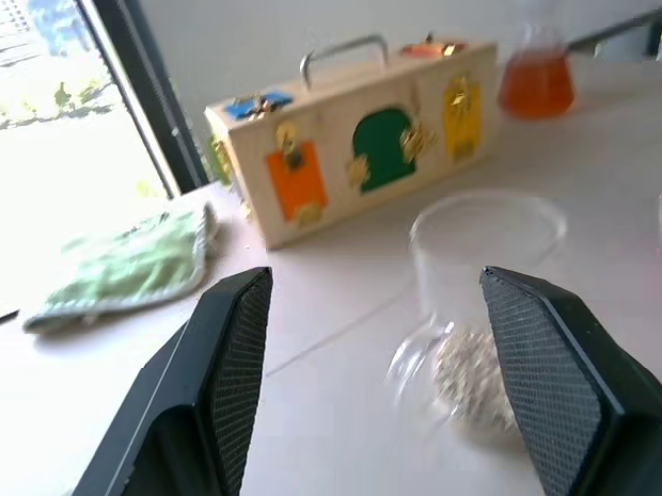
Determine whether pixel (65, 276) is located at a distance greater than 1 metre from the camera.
Nope.
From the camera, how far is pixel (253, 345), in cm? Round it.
Roughly 8 centimetres.
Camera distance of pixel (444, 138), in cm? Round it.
Roughly 46 centimetres.
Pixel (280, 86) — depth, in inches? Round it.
Roughly 17 inches.
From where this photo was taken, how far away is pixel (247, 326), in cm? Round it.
Roughly 8 centimetres.
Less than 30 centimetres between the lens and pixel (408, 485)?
Yep.
